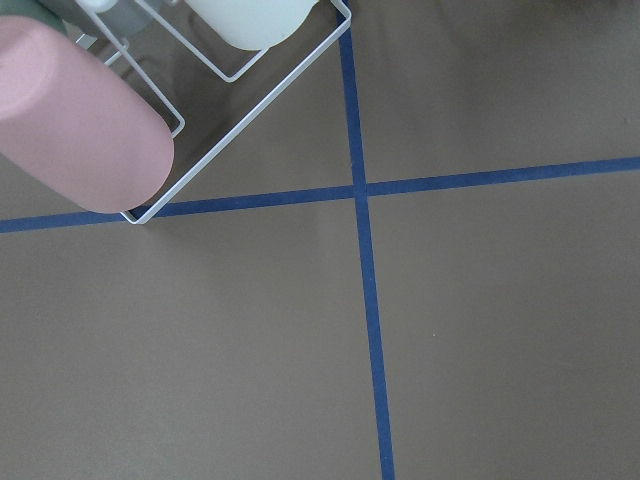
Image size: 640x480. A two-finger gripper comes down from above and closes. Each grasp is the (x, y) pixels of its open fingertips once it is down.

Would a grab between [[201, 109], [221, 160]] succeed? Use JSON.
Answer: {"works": false, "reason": "blocked"}

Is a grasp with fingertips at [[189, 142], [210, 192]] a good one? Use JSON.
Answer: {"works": true}

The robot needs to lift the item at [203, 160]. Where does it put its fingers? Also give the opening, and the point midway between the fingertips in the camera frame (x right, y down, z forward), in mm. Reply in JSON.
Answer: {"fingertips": [[222, 126], [246, 141]], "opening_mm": 22, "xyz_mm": [-65, -82, 352]}

